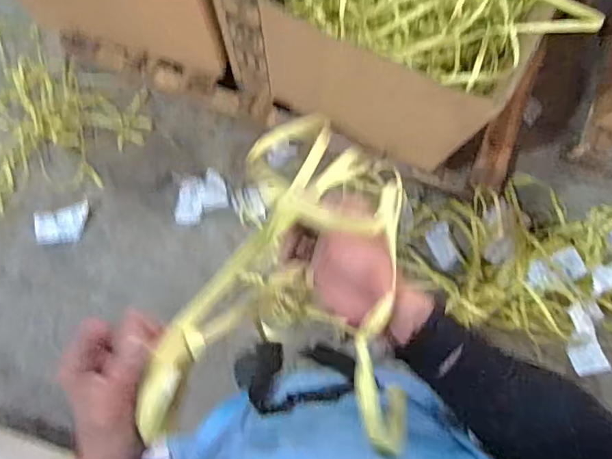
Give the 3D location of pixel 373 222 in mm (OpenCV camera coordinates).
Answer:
(55, -7, 429)

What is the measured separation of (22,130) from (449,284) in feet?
4.300

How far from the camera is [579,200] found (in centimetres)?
158.2

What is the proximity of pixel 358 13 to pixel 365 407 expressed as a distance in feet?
3.022

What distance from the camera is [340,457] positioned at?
0.389 metres

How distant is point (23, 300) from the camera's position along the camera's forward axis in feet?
5.062

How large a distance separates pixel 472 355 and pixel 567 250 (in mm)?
1143

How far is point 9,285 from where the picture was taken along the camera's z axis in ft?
5.060

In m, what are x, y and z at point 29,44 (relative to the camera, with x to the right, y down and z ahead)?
(-0.867, -0.586, 1.630)

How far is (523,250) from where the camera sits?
1488 millimetres

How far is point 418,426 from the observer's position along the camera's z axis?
489 mm

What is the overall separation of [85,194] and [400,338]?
1372 millimetres

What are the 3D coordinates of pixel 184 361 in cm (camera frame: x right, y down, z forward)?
(-8.9, 9.6, 40.0)

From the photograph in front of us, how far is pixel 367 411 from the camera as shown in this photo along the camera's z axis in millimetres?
383

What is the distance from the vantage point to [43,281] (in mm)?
1556

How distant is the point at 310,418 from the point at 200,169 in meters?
1.212

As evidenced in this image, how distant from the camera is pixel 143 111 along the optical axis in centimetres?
157.7
